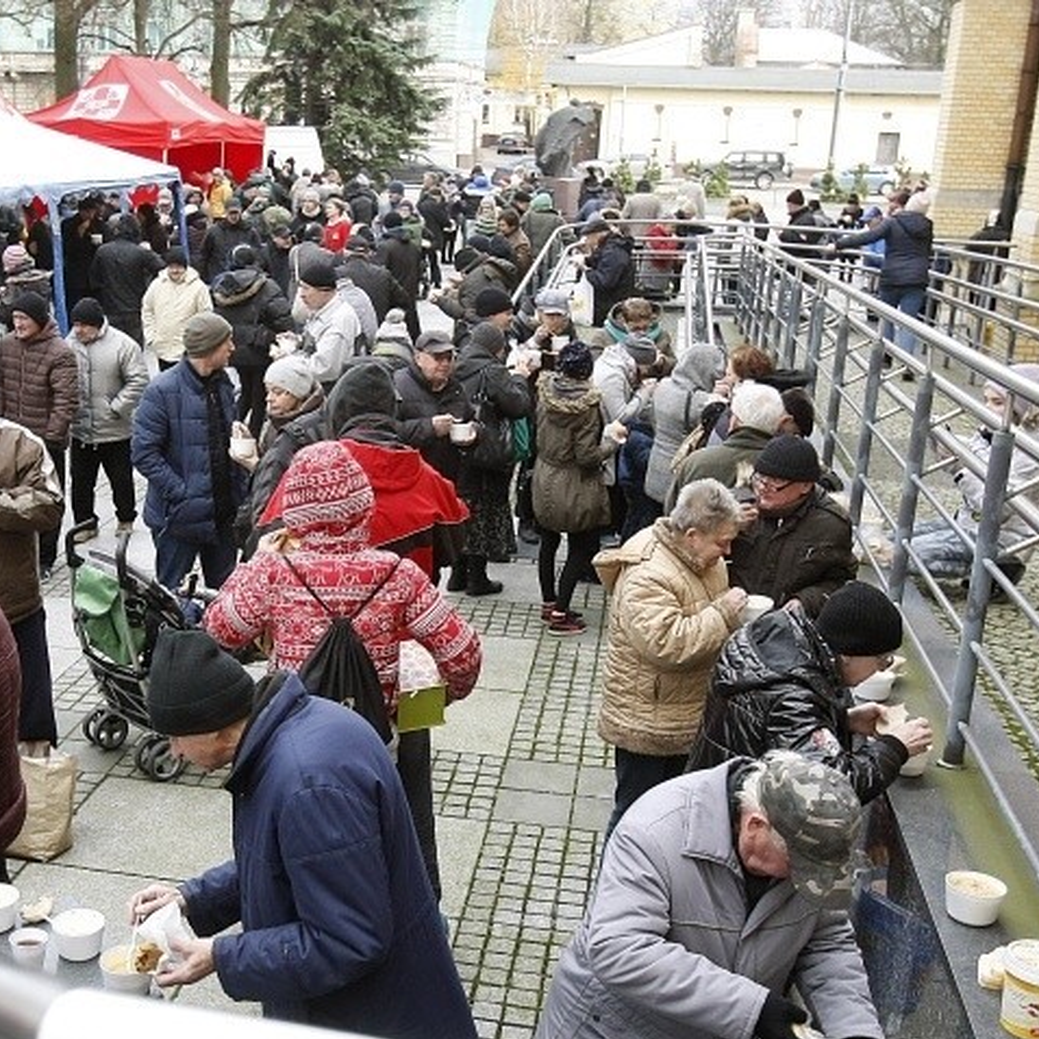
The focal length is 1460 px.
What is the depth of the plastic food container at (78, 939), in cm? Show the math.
Endpoints: (50, 927), (106, 927)
True span ≈ 15.0 cm
Apparent span = 106 − 50 = 56 px
Distance from the camera = focal length × true span / apparent span = 1460 × 15.0 / 56 = 391.1 cm
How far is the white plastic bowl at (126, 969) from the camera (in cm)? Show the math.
Endpoints: (99, 972), (152, 972)
True span ≈ 13.1 cm
Apparent span = 152 − 99 = 53 px
Distance from the camera = focal length × true span / apparent span = 1460 × 13.1 / 53 = 360.9 cm
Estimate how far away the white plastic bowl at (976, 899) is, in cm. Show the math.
Endpoints: (944, 894), (1008, 894)
True span ≈ 17.2 cm
Apparent span = 1008 − 944 = 64 px
Distance from the camera = focal length × true span / apparent span = 1460 × 17.2 / 64 = 392.4 cm
